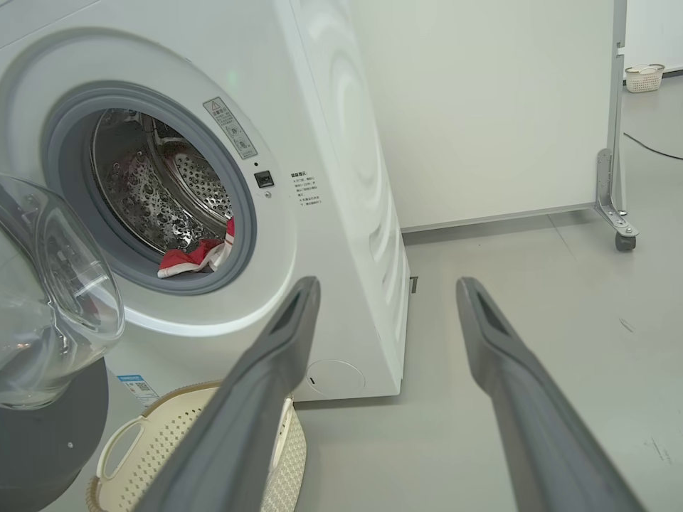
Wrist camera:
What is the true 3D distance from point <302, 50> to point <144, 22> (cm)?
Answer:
17.1 centimetres
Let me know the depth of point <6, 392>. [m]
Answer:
0.360 metres
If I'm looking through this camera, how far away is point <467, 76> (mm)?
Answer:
888 millimetres
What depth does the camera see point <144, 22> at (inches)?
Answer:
16.2 inches
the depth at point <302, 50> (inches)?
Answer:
16.4 inches
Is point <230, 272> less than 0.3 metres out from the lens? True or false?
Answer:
false
